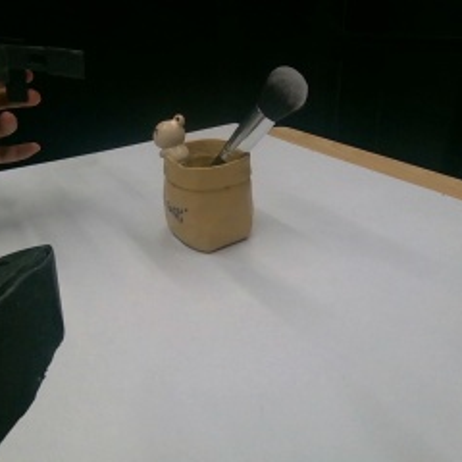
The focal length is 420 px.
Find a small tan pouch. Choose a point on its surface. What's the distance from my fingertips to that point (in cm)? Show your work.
Where the fingertips would meet: pixel (259, 255), depth ≈ 11.2 cm
Small tan pouch: pixel (208, 191), depth ≈ 33.3 cm
Ahead = object depth - fingertip depth = 33.3 - 11.2 = 22.1 cm
Right of the fingertips ≈ -2.3 cm
Down from the fingertips ≈ -3.8 cm
Straight-line distance = sqrt(ahead^2 + right^2 + down^2) = sqrt(22.1^2 + (-2.3)^2 + (-3.8)^2) = 22.5 cm
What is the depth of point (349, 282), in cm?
31.6
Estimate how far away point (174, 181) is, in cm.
34.4
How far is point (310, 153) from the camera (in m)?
0.582
